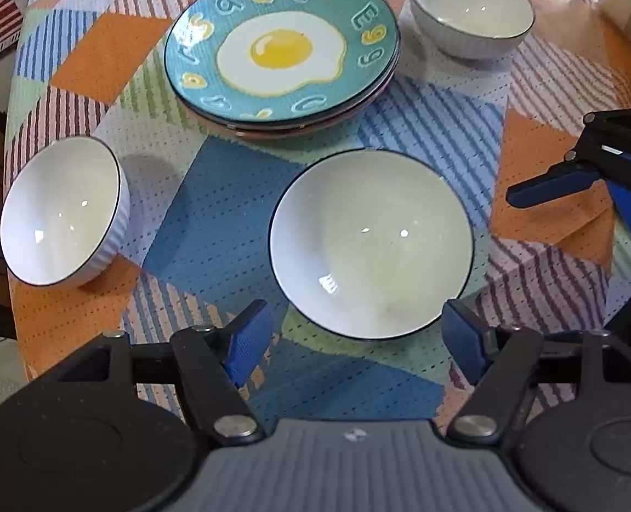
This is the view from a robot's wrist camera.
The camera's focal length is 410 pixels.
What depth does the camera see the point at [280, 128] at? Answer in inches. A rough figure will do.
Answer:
~11 inches
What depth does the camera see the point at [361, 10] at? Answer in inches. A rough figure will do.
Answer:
~13 inches
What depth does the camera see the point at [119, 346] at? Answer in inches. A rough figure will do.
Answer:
~3 inches
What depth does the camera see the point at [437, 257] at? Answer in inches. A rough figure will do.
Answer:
~10 inches
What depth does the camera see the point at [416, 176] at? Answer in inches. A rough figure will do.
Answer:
~10 inches
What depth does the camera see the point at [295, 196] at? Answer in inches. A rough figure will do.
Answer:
~10 inches
